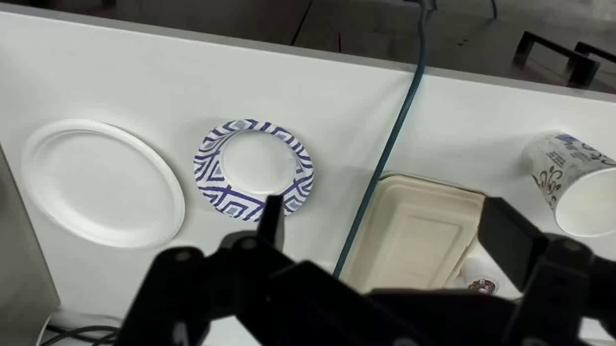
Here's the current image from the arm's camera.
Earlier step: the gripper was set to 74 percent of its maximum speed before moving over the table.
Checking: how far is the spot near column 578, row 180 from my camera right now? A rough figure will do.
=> Depth: 0.36 m.
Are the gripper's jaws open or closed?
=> Open
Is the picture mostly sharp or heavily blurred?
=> Mostly sharp
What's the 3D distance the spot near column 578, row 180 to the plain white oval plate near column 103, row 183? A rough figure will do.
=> Roughly 0.59 m.
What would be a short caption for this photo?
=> Disposable tableware on a white table
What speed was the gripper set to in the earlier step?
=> It was set to 74 percent of its maximum speed.
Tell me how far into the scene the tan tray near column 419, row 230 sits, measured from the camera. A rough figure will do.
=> Somewhere near 0.46 m.
